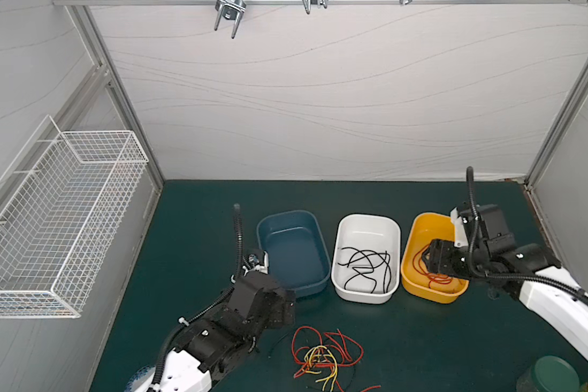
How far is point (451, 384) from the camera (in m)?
0.847
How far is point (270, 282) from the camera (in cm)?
61.9
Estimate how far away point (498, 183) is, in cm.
126.0
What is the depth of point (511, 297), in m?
0.582
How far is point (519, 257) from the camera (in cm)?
58.2
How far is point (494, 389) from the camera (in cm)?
84.2
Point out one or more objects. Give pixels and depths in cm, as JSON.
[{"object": "black cable", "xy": [364, 262], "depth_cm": 104.2}, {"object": "white plastic bin", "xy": [365, 254], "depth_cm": 105.1}, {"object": "white wire basket", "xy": [40, 241], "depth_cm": 69.4}]
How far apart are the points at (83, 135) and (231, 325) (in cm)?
50.6
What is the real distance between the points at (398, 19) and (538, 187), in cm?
73.1
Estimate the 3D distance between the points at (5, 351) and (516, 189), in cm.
132.2
